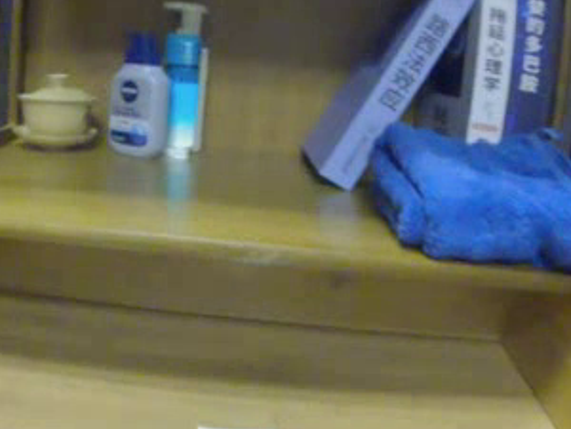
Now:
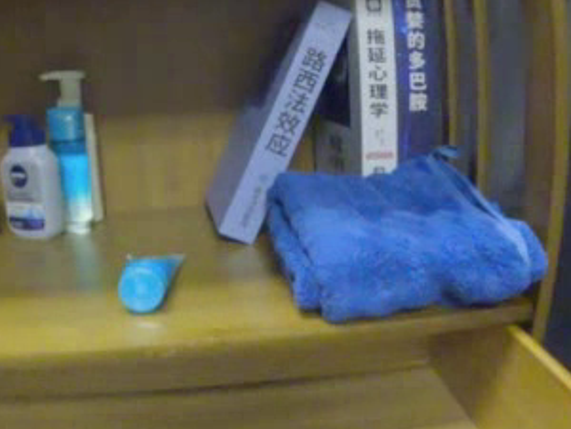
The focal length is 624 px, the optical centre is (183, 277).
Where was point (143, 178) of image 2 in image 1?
[245, 120]
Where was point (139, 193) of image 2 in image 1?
[239, 134]
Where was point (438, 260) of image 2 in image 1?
[542, 214]
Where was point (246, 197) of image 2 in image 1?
[351, 144]
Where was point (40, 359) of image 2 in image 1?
[137, 244]
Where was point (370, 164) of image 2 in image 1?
[475, 134]
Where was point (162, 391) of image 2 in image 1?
[233, 319]
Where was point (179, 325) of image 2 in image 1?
[275, 236]
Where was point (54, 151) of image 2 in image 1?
[167, 74]
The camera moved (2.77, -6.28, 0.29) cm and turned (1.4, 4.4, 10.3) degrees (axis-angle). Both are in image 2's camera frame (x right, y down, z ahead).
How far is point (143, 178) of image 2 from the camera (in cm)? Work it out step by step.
In image 1: (245, 120)
Lens distortion: too large to triangulate
Depth by eye ≈ 68.9 cm
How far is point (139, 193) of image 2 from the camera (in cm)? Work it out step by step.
In image 1: (239, 134)
Lens distortion: too large to triangulate
Depth by eye ≈ 69.6 cm
